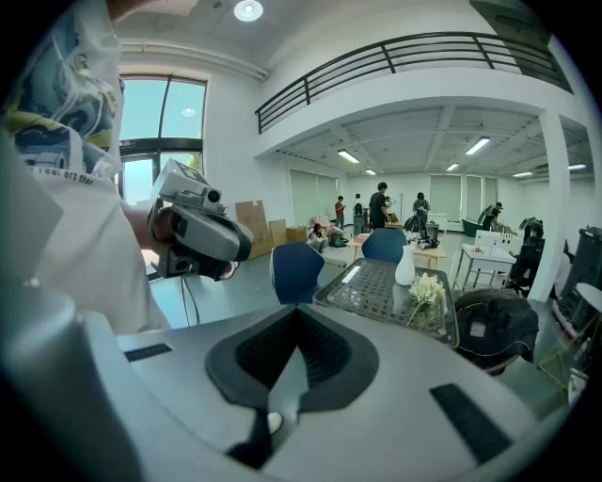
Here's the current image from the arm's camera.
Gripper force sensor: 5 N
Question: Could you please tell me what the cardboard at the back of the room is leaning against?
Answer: The white wall.

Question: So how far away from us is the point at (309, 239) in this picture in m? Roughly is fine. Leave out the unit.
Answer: 3.9

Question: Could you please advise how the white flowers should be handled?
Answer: Gently, by the stems.

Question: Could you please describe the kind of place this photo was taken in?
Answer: It is a large, bright indoor room with white walls and a railed upper level.

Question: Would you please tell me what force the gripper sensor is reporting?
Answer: It reports 5 N.

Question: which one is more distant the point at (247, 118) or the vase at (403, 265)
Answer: point at (247, 118)

